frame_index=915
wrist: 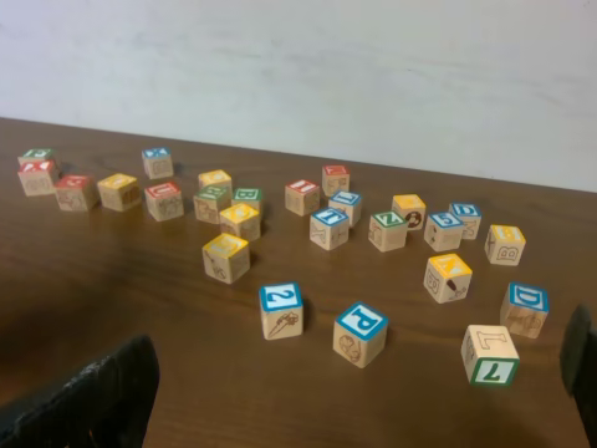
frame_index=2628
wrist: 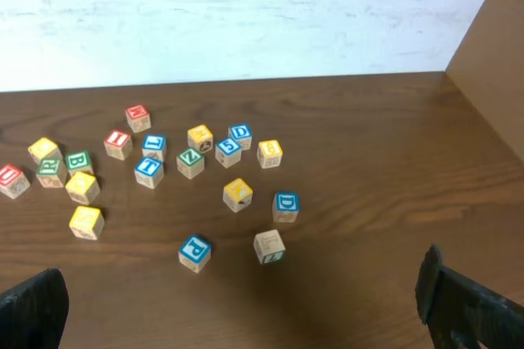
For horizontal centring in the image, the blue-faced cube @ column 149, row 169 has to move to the right.
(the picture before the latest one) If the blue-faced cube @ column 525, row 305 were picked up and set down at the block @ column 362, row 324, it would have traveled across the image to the left.
